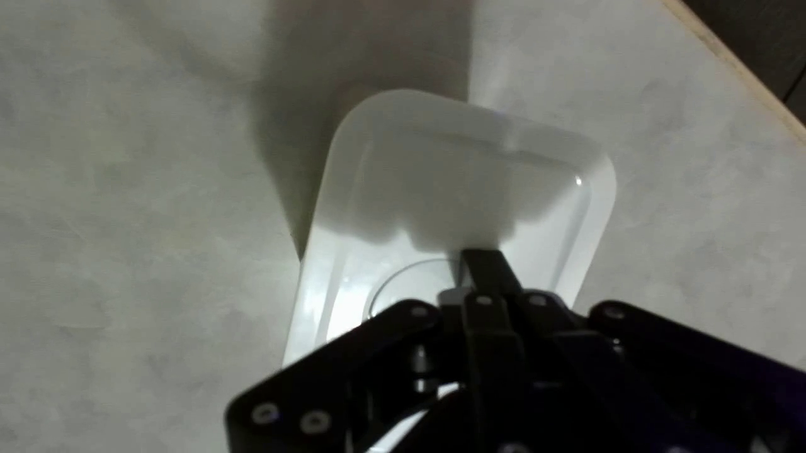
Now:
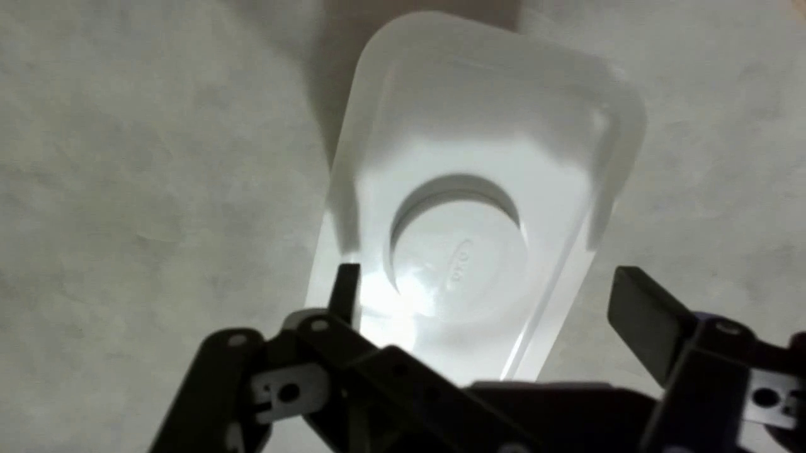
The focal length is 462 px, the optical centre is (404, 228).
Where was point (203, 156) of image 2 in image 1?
[117, 238]
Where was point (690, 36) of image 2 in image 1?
[589, 64]
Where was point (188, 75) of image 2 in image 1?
[88, 159]
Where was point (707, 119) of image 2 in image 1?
[616, 138]
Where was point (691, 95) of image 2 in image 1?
[598, 118]
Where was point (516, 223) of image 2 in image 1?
moved
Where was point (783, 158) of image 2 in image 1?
[691, 166]
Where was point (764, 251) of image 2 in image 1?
[688, 252]
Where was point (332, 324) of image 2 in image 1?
on the gripper
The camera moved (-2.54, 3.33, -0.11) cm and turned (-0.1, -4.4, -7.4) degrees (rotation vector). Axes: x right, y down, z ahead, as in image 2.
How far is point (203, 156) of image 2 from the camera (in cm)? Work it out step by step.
Same point in image 1: (117, 238)
Lens distortion: small
Without the rotation = (117, 238) rotated by (0.1, 4.4, 7.4) degrees = (165, 204)
Disparity in y = 204 - 156 = 48 px
Pixels from centre = 204 - 228 = -24 px
Depth = (focal length · move down - pixels from centre · move ahead) / disparity = (462 · 3.33 - (-24) · (-0.11)) / 48 = (1538.46 - 2.64) / 48 = 1535.82 / 48 = 32.0 cm
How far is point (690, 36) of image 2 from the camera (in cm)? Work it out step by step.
Same point in image 1: (589, 64)
Lens distortion: small
Without the rotation = (589, 64) rotated by (0.1, 4.4, 7.4) degrees = (652, 86)
Disparity in y = 86 - 36 = 50 px
Pixels from centre = 86 - 228 = -142 px
Depth = (focal length · move down - pixels from centre · move ahead) / disparity = (462 · 3.33 - (-142) · (-0.11)) / 50 = (1538.46 - 15.62) / 50 = 1522.84 / 50 = 30.5 cm
